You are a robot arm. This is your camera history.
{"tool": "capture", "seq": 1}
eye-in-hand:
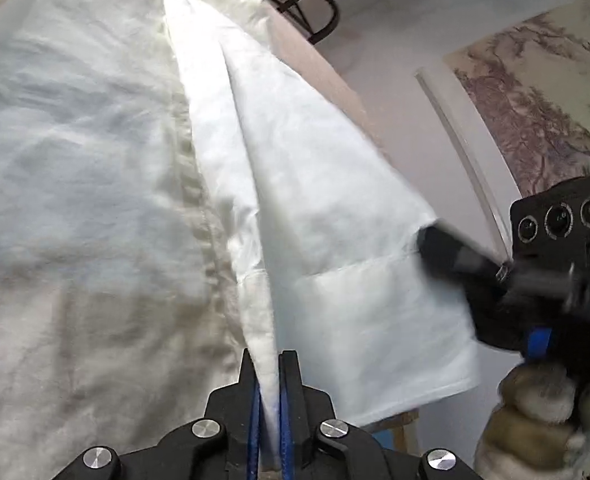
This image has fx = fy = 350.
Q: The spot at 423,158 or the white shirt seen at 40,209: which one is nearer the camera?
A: the white shirt seen at 40,209
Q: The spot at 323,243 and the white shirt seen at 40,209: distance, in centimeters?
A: approximately 11.6 centimetres
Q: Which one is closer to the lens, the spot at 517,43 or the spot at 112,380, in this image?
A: the spot at 112,380
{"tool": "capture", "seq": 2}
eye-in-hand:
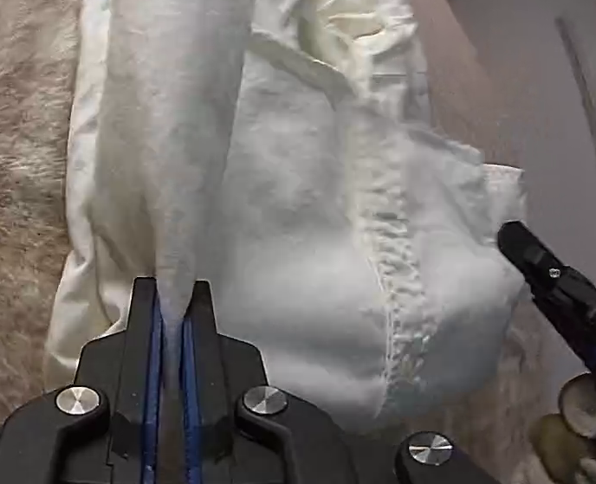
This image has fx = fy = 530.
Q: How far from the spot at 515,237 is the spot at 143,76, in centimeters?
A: approximately 23.2 centimetres
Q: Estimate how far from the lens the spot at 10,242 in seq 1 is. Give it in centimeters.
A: approximately 9.0 centimetres
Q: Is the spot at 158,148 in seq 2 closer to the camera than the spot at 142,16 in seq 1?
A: yes
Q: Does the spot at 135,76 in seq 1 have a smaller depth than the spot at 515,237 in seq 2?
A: yes
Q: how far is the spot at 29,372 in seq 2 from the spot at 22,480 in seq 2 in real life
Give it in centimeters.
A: approximately 6.2 centimetres
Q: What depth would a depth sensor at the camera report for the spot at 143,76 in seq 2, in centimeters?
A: approximately 11.9 centimetres
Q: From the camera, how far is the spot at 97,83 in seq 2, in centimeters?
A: approximately 13.8 centimetres
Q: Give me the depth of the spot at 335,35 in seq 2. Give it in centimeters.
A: approximately 26.1 centimetres
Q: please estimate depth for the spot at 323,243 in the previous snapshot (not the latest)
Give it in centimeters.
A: approximately 14.8 centimetres
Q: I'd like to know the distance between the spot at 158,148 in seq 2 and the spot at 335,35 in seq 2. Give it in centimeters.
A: approximately 17.3 centimetres
